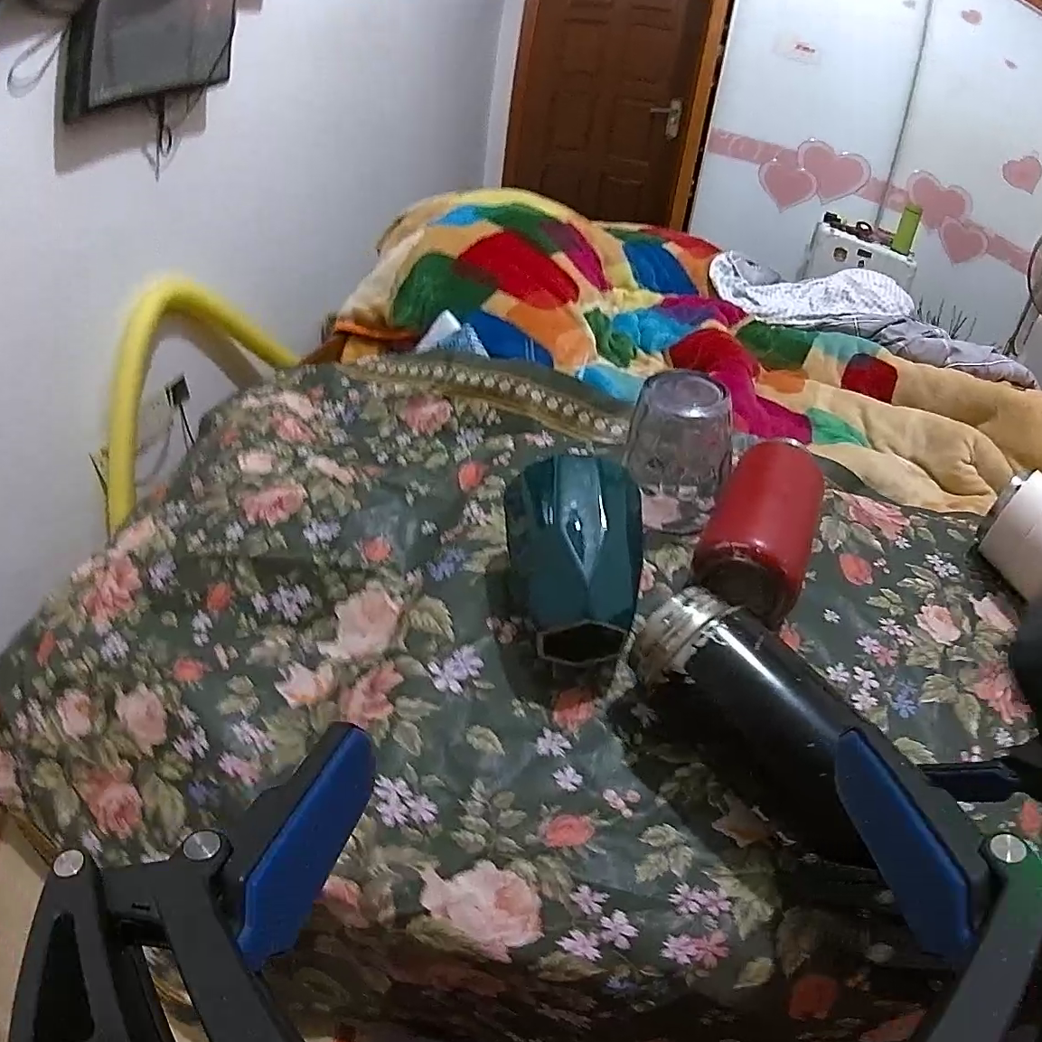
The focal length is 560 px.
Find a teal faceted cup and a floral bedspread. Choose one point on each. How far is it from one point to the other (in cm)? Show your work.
Teal faceted cup: pixel (577, 559), depth ≈ 24.7 cm
Floral bedspread: pixel (260, 568), depth ≈ 32.5 cm
Difference across the image ≈ 22.0 cm
Depth difference = 32.5 - 24.7 = 7.8 cm
Total distance = √(difference across the image² + depth difference²) = √(22.0² + 7.8²) = 23.3 cm
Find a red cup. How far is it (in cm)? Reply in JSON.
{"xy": [757, 532], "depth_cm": 27.1}
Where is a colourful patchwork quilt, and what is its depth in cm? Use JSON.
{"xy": [604, 297], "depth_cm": 78.2}
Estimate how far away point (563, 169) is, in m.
2.211
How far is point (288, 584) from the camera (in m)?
0.326
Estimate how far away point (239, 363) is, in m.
1.147
